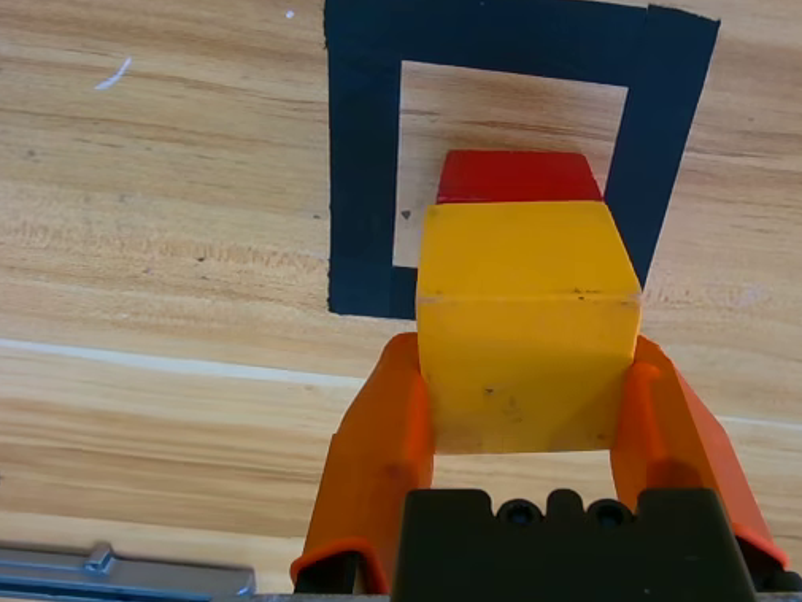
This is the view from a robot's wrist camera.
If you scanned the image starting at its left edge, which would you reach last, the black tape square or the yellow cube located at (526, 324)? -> the yellow cube
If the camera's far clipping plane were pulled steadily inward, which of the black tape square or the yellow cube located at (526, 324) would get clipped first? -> the black tape square
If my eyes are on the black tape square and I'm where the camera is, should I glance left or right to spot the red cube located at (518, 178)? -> right
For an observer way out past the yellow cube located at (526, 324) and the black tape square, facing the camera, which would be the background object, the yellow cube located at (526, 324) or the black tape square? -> the yellow cube
